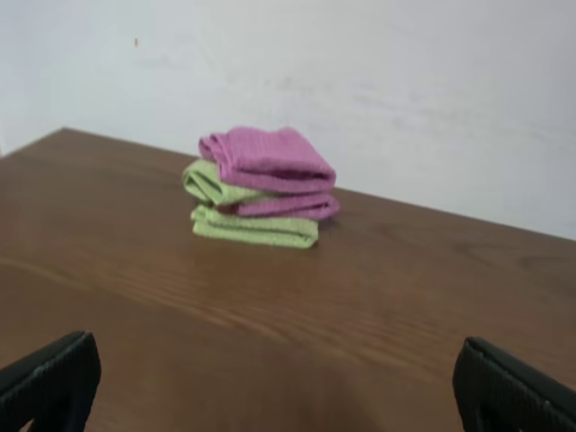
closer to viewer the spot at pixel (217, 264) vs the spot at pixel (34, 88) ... The spot at pixel (217, 264).
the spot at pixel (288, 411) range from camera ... 32.6 cm.
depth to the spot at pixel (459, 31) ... 57.0 cm.
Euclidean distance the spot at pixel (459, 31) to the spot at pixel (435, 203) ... 27.6 cm.
